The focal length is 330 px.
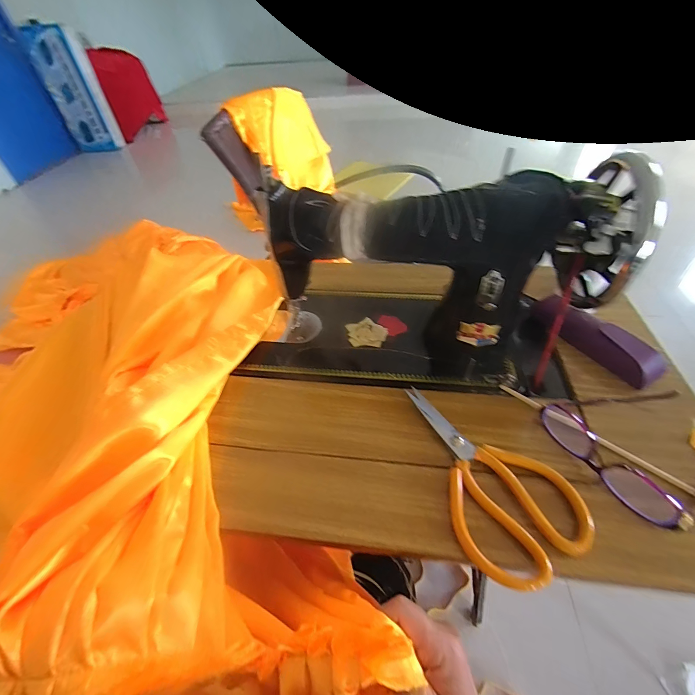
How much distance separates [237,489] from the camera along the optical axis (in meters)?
0.32

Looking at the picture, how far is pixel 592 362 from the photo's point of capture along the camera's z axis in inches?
15.70

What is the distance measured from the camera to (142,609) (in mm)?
219

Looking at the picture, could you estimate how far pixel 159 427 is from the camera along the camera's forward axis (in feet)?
0.99

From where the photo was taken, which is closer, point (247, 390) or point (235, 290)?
point (247, 390)

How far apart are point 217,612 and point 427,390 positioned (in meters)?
0.27

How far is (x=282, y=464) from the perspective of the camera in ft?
1.09

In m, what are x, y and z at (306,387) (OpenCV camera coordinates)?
(-0.049, 0.048, 0.399)

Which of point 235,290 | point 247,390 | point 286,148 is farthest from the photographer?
point 286,148

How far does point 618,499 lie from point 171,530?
380 millimetres

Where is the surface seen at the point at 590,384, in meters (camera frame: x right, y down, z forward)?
(0.274, 0.042, 0.375)

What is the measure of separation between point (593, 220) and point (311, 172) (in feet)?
3.50

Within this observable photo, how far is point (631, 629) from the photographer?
0.79 m

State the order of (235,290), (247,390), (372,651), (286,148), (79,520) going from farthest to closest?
1. (286,148)
2. (235,290)
3. (247,390)
4. (79,520)
5. (372,651)

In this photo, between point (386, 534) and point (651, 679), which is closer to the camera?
point (386, 534)

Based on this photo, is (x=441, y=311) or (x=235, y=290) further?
(x=235, y=290)

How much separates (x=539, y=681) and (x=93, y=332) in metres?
1.08

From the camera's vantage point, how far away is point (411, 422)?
13.97 inches

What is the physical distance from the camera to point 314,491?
0.31m

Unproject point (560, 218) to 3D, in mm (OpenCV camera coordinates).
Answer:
(181, -109, 282)

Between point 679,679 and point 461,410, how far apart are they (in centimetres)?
95.1

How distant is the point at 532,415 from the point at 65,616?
40.8 centimetres

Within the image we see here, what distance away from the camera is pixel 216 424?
1.201 ft
